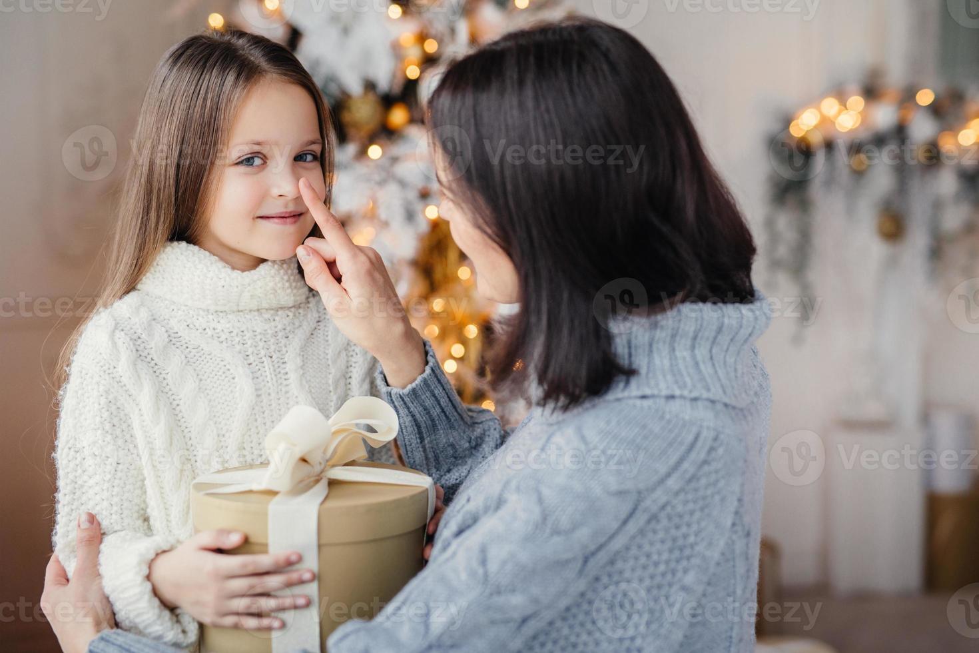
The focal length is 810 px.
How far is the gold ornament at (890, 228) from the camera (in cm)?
269.9
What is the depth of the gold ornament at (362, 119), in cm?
242.2
